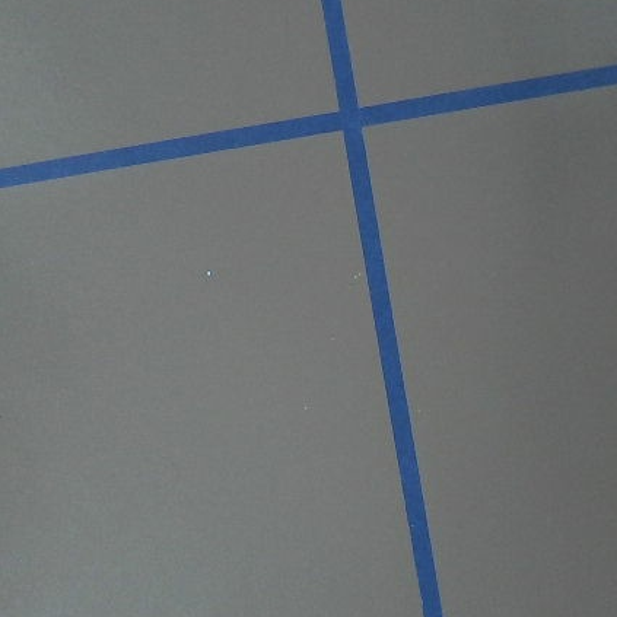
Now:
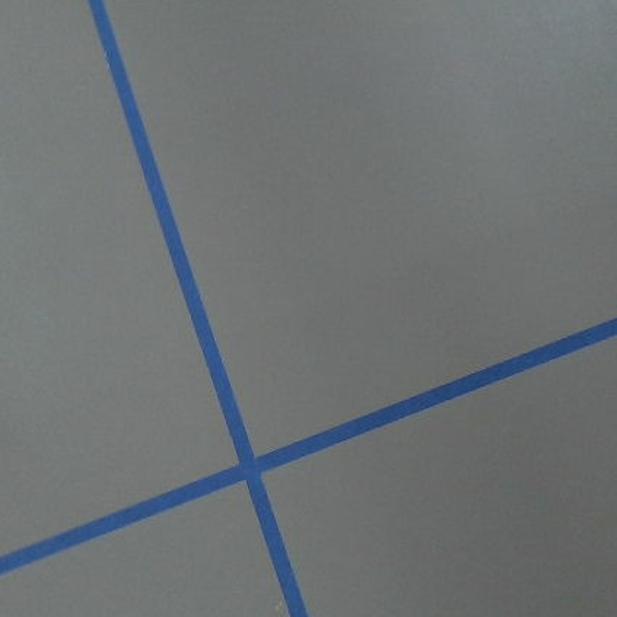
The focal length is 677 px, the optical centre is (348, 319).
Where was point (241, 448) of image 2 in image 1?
[344, 96]
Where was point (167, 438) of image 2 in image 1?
[258, 62]
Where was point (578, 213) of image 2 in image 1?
out of view
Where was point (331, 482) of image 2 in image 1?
[443, 150]
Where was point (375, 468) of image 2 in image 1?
[497, 145]
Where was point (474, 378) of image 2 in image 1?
out of view
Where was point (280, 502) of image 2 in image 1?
[379, 162]
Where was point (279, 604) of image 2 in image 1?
[357, 274]
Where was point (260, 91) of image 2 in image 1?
out of view
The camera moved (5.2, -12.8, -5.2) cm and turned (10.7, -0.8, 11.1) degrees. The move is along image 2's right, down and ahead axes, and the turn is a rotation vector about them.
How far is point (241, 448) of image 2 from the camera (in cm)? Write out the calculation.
Same point in image 1: (344, 96)
Lens distortion: small
With the camera's turn undone = (344, 96) rotated by (-10.7, 0.8, -11.1) degrees = (324, 233)
Parallax in y = 233 - 448 = -215 px
Pixels from centre = 233 - 319 = -86 px
Depth = (focal length * move down - pixels from centre * move ahead) / parallax = (677 * (-12.8) - (-86) * (-5.2)) / (-215) = (-8665.6 - 447.2) / (-215) = -9112.8 / (-215) = 42.4 cm
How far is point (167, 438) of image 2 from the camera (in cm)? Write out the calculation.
Same point in image 1: (258, 62)
Lens distortion: small
With the camera's turn undone = (258, 62) rotated by (-10.7, 0.8, -11.1) degrees = (238, 218)
Parallax in y = 218 - 438 = -220 px
Pixels from centre = 218 - 319 = -101 px
Depth = (focal length * move down - pixels from centre * move ahead) / parallax = (677 * (-12.8) - (-101) * (-5.2)) / (-220) = (-8665.6 - 525.2) / (-220) = -9190.8 / (-220) = 41.8 cm
